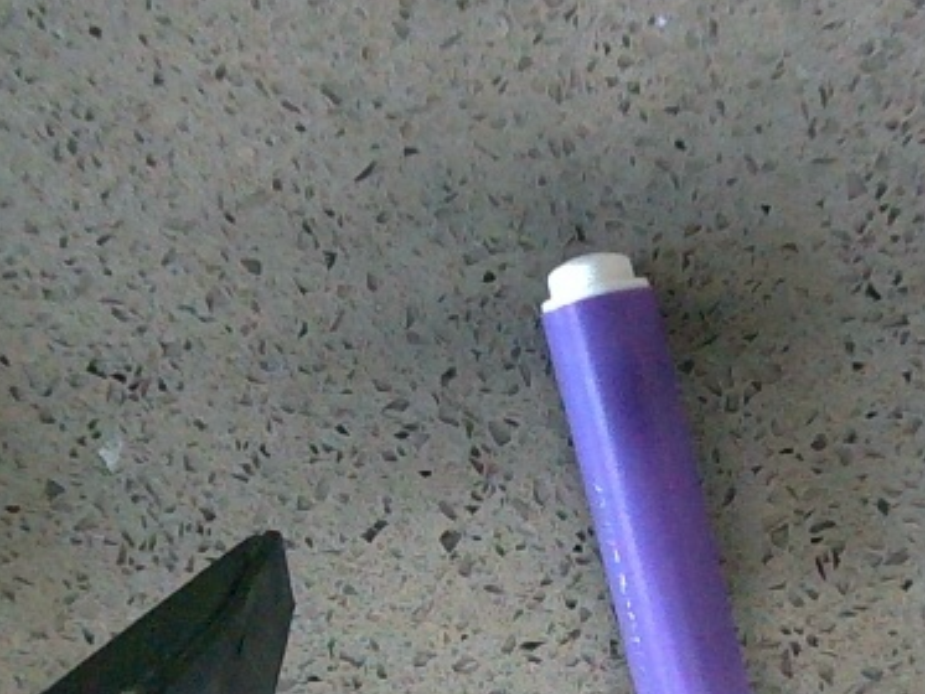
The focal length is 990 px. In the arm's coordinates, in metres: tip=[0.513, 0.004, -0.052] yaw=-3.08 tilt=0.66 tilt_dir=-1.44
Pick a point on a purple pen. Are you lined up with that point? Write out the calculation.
Purple pen: at (603, 328)
Going straight down, the gripper lands at: (661, 561)
Offset right in the picture ≈ -0.008 m
Offset up in the picture ≈ 0.031 m
Picture right, in the arm's axes = (cos(yaw), sin(yaw)) = (cos(-3.08), sin(-3.08)) = (-0.998, -0.062)
Picture up, in the arm's axes = (-sin(yaw), cos(yaw)) = (0.062, -0.998)
Move = offset right × picture right + offset up × picture up = -0.008 × (-0.998, -0.062) + 0.031 × (0.062, -0.998) = (0.010, -0.030) m
Goal = tip + move = (0.513, 0.004) + (0.010, -0.030) = (0.523, -0.026) m
Length of the move = √(0.010² + (-0.030)²) = 0.032 m
Lined up (within 0.02 m)? 0.032 ≥ 0.02, so no
